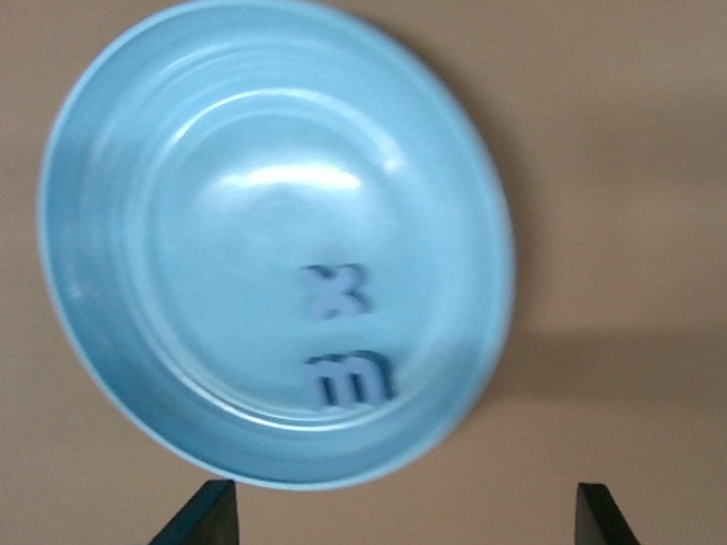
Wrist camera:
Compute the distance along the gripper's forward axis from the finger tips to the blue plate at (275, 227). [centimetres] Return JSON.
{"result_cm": 8.6}
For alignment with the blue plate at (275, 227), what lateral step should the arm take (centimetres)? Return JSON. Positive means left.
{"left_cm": 6.0}
